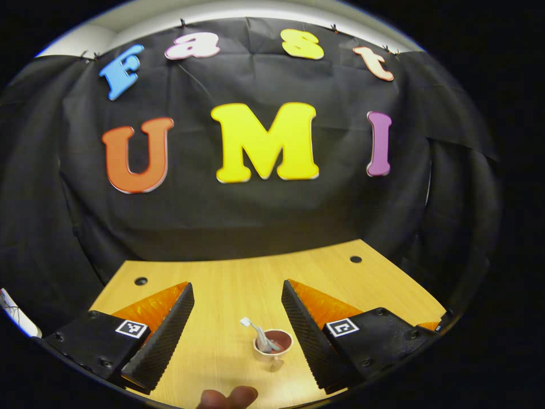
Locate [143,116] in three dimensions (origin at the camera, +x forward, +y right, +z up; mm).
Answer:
(411, -396, 333)

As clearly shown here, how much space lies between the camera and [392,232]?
69.3 centimetres

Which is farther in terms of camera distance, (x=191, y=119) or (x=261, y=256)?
(x=261, y=256)

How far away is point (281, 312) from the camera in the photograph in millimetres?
384

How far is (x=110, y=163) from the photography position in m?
0.42

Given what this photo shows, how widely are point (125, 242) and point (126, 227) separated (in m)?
0.08

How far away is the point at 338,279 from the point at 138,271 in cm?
67.0

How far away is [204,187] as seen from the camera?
52.5cm

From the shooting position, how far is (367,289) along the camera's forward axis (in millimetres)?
443

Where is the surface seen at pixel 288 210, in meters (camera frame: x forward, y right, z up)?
(0.612, 0.054, -0.023)

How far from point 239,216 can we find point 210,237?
0.424ft

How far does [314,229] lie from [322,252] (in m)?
0.11

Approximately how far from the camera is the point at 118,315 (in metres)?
0.06

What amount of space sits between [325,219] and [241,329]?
1.662ft

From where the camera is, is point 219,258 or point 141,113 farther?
point 219,258

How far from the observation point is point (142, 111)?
1.323 feet

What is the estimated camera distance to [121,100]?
362 millimetres

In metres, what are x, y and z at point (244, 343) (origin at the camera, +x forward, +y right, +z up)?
(0.278, -0.042, -0.339)

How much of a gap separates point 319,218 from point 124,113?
32.60 inches

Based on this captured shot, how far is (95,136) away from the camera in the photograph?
0.36 metres
